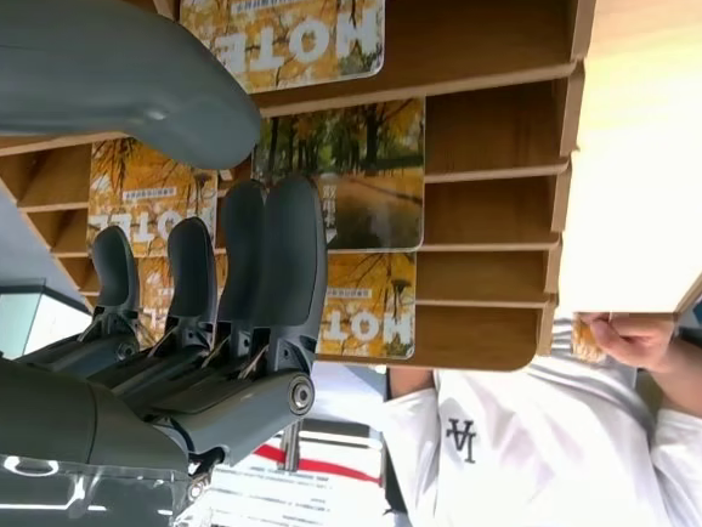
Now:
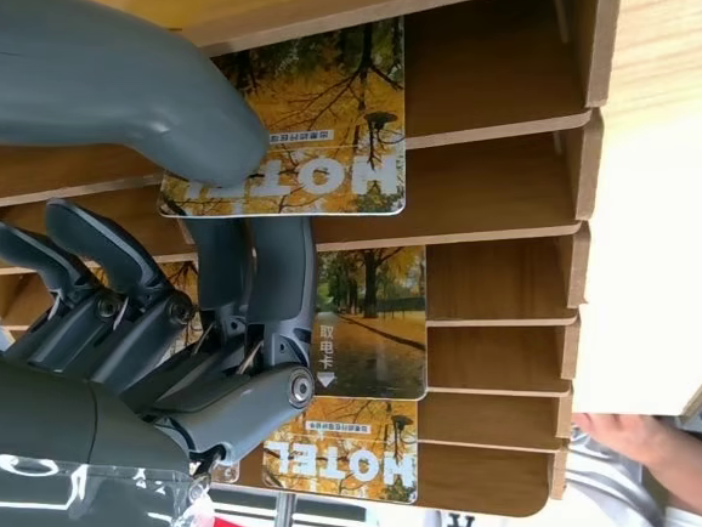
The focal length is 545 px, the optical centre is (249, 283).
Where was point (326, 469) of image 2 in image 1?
[329, 331]
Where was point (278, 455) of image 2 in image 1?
hidden
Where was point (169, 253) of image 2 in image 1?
hidden
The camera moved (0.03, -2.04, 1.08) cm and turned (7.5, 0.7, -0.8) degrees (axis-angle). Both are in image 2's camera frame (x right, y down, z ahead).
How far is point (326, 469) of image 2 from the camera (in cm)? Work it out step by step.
Match in image 1: (329, 331)
Lens distortion: small
Without the rotation = (329, 331) rotated by (-7.5, -0.7, 0.8) degrees = (323, 405)
Shift in y = 405 - 469 = -64 px
Pixels from centre = 405 - 283 = 122 px
Depth = (focal length · move down - pixels from centre · move ahead) / shift = (545 · (-2.04) - 122 · 1.08) / (-64) = (-1111.8 - 131.76) / (-64) = -1243.56 / (-64) = 19.4 cm
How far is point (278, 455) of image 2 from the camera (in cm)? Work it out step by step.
Match in image 1: hidden, so can't triangulate
Depth ≈ 20.0 cm
